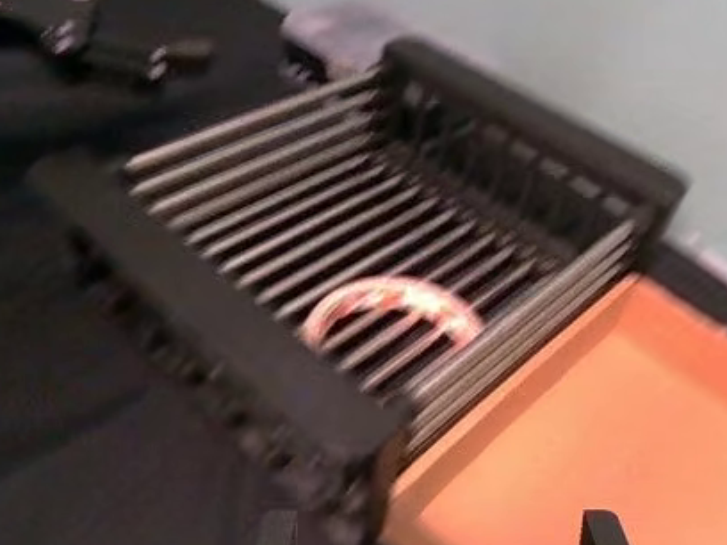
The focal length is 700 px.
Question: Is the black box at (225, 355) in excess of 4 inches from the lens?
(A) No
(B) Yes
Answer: B

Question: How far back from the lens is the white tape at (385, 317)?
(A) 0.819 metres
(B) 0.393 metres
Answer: B

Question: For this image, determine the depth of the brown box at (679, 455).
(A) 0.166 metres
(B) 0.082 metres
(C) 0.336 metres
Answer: C

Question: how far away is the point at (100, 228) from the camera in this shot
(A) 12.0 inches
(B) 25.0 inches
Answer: A

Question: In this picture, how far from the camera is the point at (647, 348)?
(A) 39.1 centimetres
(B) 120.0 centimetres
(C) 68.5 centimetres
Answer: A

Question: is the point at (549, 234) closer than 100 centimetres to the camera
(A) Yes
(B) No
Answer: A

